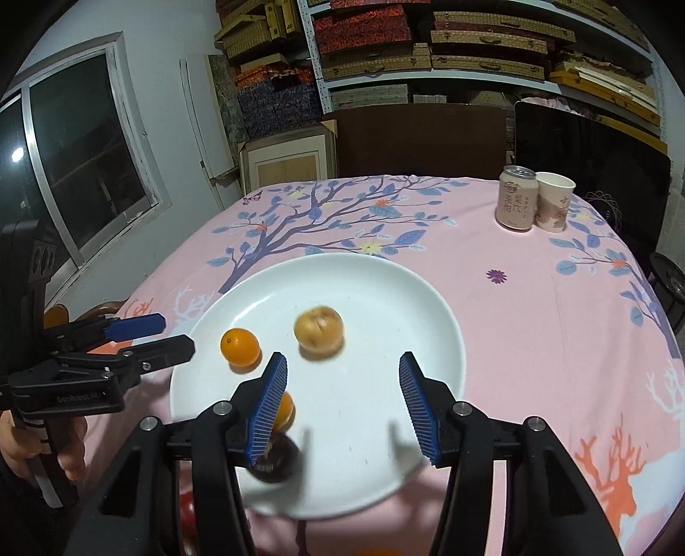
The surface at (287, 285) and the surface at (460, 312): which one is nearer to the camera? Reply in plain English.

Between the surface at (460, 312) and the surface at (287, 285), the nearer to the camera turns out to be the surface at (460, 312).

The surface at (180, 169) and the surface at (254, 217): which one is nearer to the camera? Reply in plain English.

Between the surface at (254, 217) and the surface at (180, 169), the nearer to the camera turns out to be the surface at (254, 217).

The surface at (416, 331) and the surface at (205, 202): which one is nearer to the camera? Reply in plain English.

Between the surface at (205, 202) and the surface at (416, 331), the nearer to the camera turns out to be the surface at (416, 331).

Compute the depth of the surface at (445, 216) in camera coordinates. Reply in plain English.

From the viewpoint of this photo, the surface at (445, 216) is 38.9 cm away.

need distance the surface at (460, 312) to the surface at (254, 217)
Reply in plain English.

From the surface at (460, 312) to the surface at (254, 217) it is 44.6 cm.

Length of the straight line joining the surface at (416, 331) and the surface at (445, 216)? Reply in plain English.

Going straight from the surface at (416, 331) to the surface at (445, 216) covers 24.6 cm.

